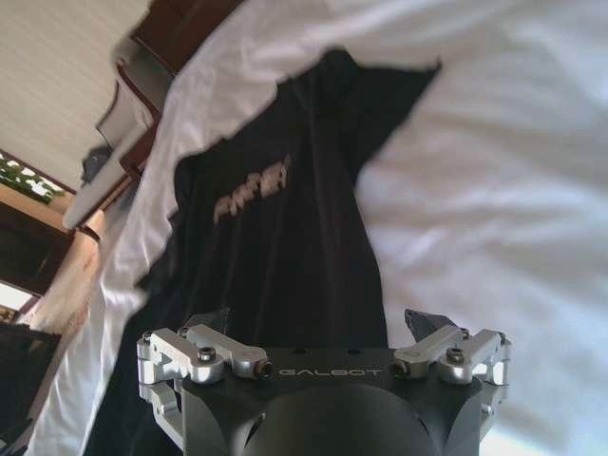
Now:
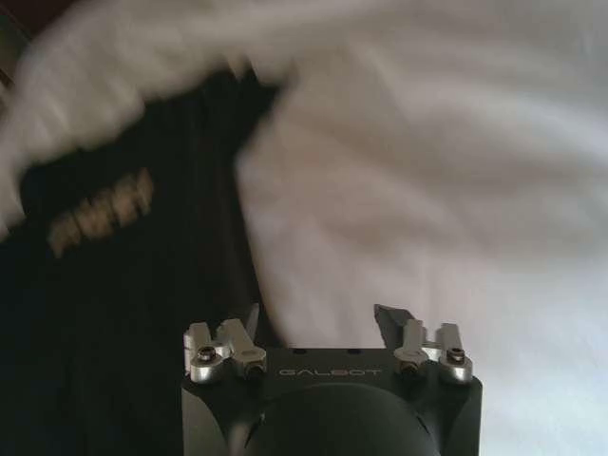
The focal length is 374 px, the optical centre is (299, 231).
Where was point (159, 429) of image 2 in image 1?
out of view
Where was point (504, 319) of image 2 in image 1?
out of view
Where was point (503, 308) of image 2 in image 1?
out of view
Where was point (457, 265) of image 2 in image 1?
out of view
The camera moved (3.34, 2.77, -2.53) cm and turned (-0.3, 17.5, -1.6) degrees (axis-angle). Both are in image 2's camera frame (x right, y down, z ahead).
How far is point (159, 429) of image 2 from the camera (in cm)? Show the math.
In image 1: out of view, so can't triangulate
Estimated depth: about 28.9 cm
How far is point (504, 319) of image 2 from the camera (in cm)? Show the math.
In image 1: out of view, so can't triangulate
Estimated depth: about 21.8 cm
